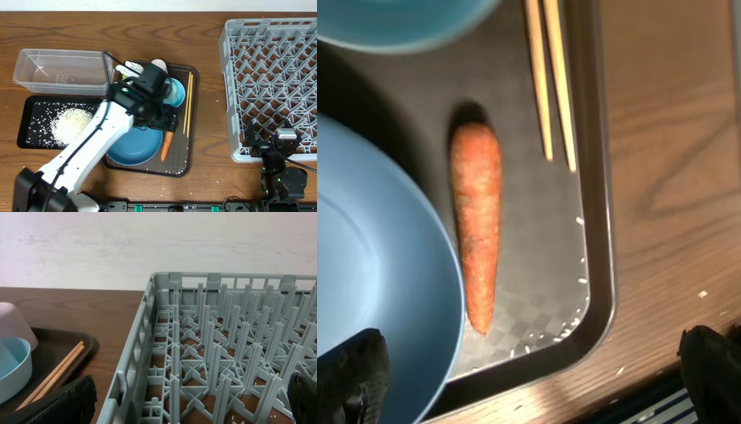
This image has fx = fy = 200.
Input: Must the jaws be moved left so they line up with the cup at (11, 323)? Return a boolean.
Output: True
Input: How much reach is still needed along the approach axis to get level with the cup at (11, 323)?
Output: 20.6 cm
